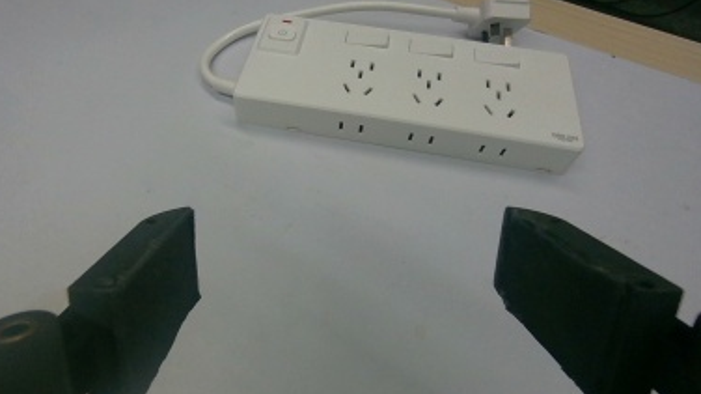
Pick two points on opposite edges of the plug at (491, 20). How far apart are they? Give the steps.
True span ≈ 4.8 cm
Edge pixels: (459, 20), (528, 20)
Apparent span = 528 − 459 = 69 px
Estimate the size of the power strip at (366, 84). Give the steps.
True span ≈ 20.9 cm
Edge pixels: (245, 66), (577, 116)
Apparent span = √((577 − 245)² + (116 − 66)²) = 336 px
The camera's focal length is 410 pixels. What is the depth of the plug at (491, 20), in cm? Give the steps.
Depth = focal length × true span / apparent span = 410 × 4.8 / 69 = 28.5 cm
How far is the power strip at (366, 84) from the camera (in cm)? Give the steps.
Depth = focal length × true span / apparent span = 410 × 20.9 / 336 = 25.5 cm
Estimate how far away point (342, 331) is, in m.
0.20
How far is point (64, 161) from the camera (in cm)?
25.4
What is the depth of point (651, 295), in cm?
6.3
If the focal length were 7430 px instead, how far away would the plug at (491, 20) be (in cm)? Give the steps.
Depth = focal length × true span / apparent span = 7430 × 4.8 / 69 = 516.9 cm
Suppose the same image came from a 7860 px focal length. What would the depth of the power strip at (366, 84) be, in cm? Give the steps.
Depth = focal length × true span / apparent span = 7860 × 20.9 / 336 = 488.9 cm
